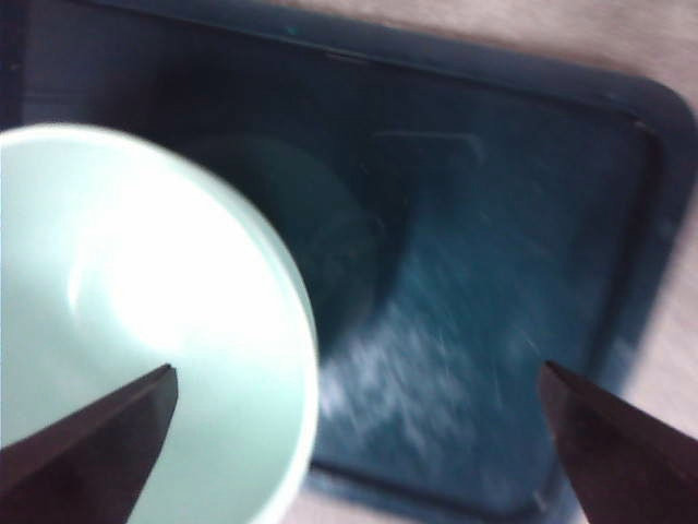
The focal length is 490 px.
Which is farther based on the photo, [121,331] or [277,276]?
[121,331]

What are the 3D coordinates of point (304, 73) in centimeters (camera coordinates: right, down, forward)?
(-1.7, -6.0, 15.9)

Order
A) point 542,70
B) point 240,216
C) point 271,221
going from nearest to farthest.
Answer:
point 240,216 → point 542,70 → point 271,221

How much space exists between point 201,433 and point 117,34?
139 millimetres

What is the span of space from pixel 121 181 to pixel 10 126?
0.061 meters

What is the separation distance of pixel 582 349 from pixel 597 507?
0.242 feet

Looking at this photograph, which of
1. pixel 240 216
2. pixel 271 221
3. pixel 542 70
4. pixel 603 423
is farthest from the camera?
pixel 271 221

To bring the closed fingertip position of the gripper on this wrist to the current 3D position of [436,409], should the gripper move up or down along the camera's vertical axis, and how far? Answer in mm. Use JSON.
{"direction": "down", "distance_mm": 24}

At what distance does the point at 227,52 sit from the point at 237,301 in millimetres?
84

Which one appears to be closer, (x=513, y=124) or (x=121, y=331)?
(x=513, y=124)

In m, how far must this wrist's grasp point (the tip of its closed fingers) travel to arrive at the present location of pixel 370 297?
0.050

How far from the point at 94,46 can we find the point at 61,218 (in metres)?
0.061

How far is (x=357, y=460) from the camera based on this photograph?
183 millimetres

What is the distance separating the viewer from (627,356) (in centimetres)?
16.3

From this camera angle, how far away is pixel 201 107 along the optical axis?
16.5 centimetres

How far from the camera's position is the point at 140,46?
164 millimetres

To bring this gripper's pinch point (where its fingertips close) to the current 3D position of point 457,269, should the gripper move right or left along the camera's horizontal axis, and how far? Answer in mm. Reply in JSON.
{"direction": "right", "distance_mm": 32}

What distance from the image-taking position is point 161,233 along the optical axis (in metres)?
0.171

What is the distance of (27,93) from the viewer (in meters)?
0.172

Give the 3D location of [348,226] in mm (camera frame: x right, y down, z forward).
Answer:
(-3, -12, 167)

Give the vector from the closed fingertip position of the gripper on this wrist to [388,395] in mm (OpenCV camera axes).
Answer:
(10, 19, 54)

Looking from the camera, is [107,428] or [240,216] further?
[240,216]

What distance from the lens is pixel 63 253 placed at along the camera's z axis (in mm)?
166

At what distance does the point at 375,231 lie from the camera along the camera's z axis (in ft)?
0.544

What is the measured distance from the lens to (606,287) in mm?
160

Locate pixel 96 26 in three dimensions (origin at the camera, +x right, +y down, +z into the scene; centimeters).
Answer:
(-8.8, -7.8, 16.5)
